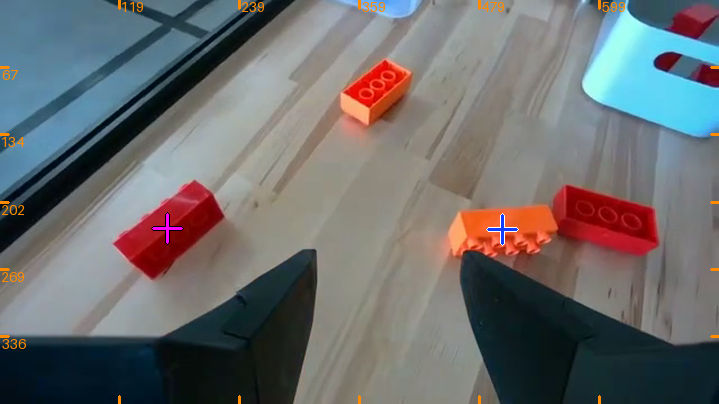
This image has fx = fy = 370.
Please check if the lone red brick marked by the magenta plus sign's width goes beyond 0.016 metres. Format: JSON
{"result": true}
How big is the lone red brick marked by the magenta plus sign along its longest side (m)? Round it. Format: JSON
{"result_m": 0.06}
